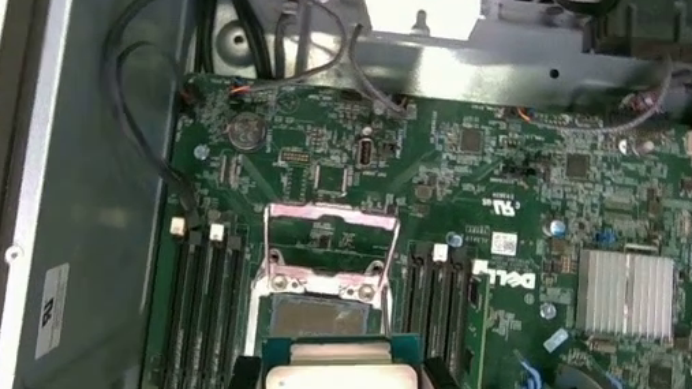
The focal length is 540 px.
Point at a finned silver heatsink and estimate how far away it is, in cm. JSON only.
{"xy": [625, 288], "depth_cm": 27.6}
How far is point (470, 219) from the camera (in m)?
0.29
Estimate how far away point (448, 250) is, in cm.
28.2
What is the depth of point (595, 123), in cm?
29.5
